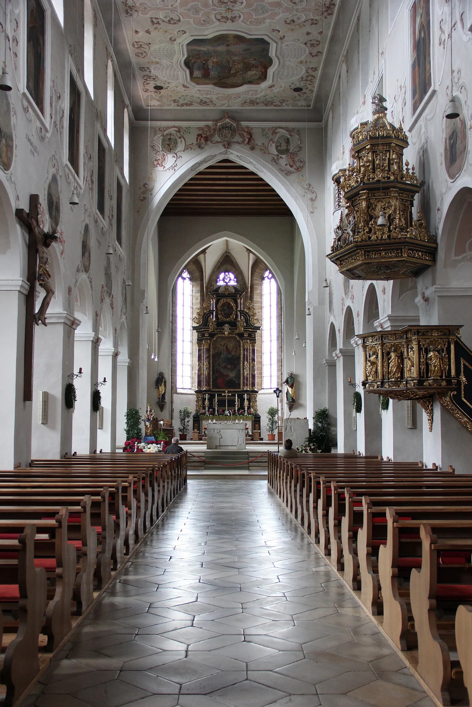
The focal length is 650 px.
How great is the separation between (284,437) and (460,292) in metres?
11.7

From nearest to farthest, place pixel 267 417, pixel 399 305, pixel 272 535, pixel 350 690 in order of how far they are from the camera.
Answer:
pixel 350 690, pixel 272 535, pixel 399 305, pixel 267 417

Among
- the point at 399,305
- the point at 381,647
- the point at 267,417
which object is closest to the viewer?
the point at 381,647

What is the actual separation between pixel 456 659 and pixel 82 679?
6.59 ft

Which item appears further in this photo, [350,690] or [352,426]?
[352,426]

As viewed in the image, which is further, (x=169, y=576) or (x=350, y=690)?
(x=169, y=576)

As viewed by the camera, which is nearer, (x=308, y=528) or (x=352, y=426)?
(x=308, y=528)

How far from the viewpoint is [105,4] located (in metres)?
13.8

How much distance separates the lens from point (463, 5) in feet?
24.1

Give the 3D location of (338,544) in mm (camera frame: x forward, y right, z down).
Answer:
(5996, 950, 1764)

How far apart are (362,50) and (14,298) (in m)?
9.55

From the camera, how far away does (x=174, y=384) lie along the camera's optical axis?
28.5 metres

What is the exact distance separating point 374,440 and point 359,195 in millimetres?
5956

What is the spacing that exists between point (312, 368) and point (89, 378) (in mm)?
7791

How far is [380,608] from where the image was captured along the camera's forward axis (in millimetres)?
4520

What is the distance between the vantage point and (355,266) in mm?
8922

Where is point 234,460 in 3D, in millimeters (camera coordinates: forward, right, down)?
(19703, -45, 3246)

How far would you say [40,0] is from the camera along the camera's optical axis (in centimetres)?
903

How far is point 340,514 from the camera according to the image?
254 inches

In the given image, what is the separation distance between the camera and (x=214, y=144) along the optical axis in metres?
18.9

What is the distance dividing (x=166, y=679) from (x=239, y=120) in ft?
58.8

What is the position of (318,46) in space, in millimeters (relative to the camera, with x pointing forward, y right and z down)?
(15867, 2023, -7505)

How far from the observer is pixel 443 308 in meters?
8.59
